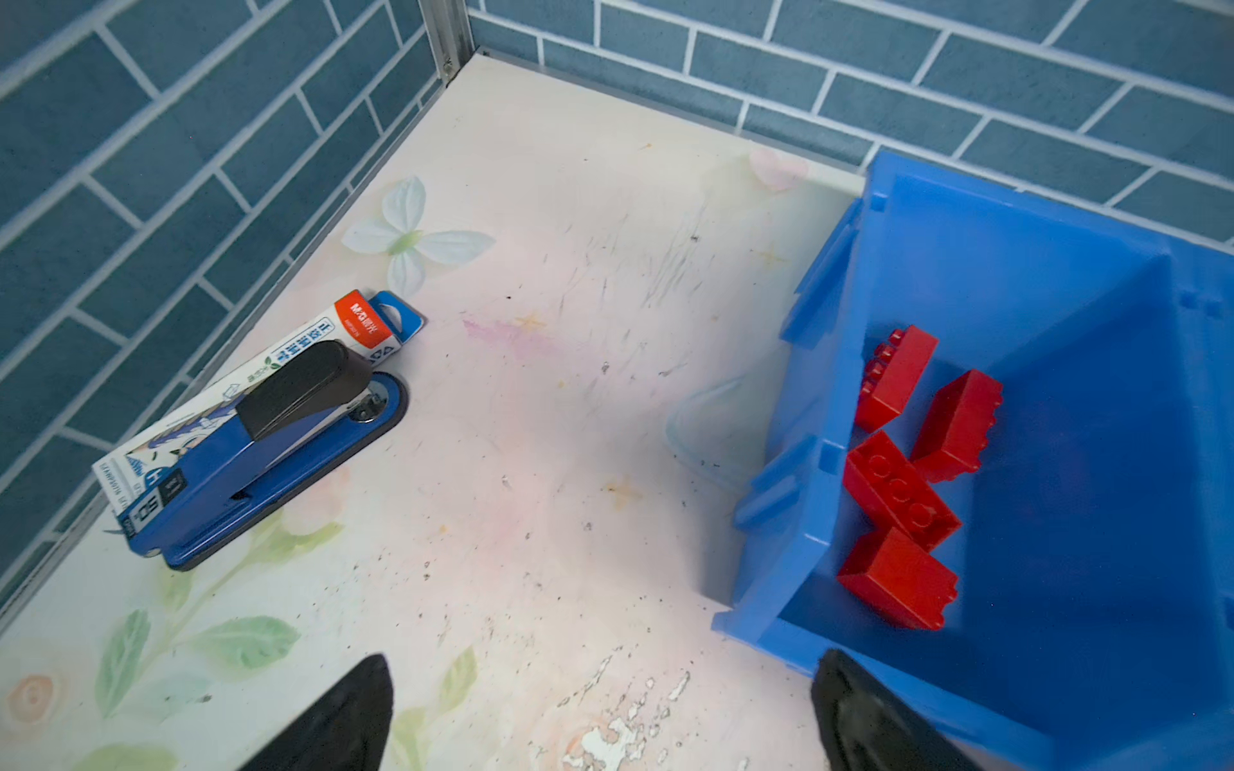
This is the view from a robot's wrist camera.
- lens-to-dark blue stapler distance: 246 mm
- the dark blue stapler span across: 56 mm
